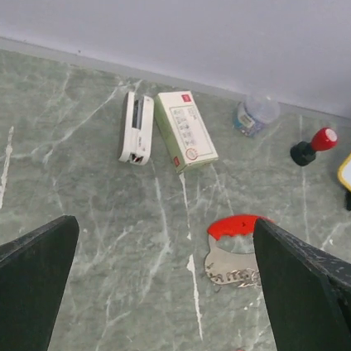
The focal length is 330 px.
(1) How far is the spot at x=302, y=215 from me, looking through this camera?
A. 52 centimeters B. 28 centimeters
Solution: A
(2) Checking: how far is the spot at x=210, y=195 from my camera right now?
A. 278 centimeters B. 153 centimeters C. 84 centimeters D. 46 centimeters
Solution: D
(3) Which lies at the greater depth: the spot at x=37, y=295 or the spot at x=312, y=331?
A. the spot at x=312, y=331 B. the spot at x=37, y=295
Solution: B
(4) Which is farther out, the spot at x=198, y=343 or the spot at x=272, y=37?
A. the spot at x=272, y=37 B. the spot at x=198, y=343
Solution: A
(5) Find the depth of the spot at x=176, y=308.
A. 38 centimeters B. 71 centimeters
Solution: A
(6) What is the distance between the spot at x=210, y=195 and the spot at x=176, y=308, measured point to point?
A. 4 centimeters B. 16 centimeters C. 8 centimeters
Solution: B
